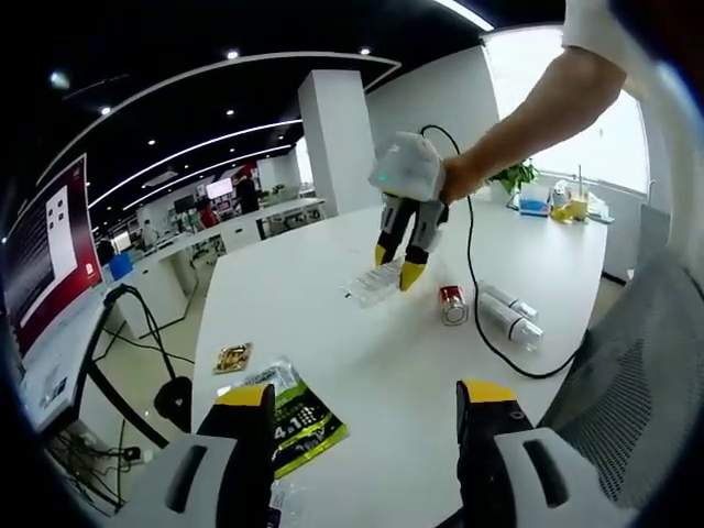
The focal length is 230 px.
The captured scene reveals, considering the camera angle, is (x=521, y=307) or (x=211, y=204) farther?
(x=211, y=204)

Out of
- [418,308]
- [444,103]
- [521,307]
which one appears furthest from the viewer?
[444,103]

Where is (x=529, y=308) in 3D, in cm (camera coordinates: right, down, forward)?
(23.2, 4.1, 26.3)

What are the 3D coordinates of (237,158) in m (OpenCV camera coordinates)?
(-3.382, -3.226, 4.968)

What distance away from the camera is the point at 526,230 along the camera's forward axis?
62.0 centimetres

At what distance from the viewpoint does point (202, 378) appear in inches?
10.82

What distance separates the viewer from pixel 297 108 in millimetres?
3694

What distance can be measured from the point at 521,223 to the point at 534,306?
53.9cm

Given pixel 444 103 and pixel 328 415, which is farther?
pixel 444 103

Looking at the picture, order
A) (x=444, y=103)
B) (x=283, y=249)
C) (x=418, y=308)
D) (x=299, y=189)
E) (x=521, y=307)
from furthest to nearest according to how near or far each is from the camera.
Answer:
1. (x=299, y=189)
2. (x=444, y=103)
3. (x=283, y=249)
4. (x=418, y=308)
5. (x=521, y=307)

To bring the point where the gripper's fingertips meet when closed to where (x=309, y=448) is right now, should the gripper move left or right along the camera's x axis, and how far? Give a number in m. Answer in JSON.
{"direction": "left", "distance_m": 0.049}

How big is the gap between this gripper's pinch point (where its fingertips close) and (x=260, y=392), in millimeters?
56

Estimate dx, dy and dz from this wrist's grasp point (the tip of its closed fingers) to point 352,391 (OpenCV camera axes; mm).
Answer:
(-9, 76, 119)

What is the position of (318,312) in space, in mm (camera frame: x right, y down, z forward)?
(-79, 60, 403)

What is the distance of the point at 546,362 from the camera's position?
20.6cm

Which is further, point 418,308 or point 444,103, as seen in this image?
point 444,103

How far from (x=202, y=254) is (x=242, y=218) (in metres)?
2.759

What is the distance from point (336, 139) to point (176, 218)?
175.04 inches

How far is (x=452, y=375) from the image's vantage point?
0.235 meters

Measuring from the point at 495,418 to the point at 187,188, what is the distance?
23.611ft

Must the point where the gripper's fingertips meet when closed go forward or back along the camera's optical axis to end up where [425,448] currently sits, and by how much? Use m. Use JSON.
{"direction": "forward", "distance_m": 0.040}

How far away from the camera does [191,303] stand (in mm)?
2348

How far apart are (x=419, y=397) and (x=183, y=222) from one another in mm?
6026

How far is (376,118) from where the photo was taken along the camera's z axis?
330.6 cm

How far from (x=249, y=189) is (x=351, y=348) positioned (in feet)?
15.167

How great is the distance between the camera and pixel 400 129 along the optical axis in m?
3.021

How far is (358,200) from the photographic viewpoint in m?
2.955
